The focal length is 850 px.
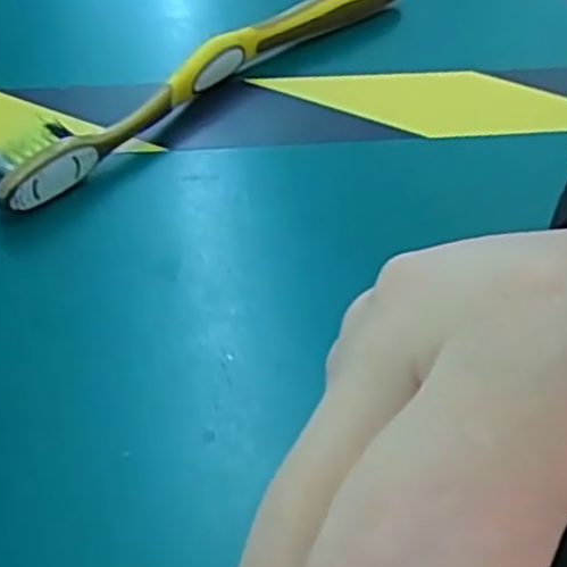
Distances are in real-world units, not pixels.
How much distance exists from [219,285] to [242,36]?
10.7 centimetres

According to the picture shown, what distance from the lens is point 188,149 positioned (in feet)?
0.832

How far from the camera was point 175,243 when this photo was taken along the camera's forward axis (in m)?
0.223

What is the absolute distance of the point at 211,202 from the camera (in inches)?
9.36

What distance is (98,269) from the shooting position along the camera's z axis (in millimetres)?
214

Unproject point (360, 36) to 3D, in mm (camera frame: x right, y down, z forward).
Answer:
(30, -94, 320)

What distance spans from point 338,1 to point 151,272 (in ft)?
0.462

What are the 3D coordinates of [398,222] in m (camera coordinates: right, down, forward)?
(0.032, -0.017, 0.232)

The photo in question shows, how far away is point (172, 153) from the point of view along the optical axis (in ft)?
0.824

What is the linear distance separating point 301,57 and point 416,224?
0.102m

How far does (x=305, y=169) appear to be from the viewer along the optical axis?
0.821 feet

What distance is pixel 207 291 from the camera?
209 millimetres

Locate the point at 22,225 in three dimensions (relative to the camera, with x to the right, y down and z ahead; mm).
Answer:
(-68, -15, 226)

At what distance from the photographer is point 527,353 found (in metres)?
0.092

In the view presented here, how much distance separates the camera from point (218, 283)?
8.33 inches
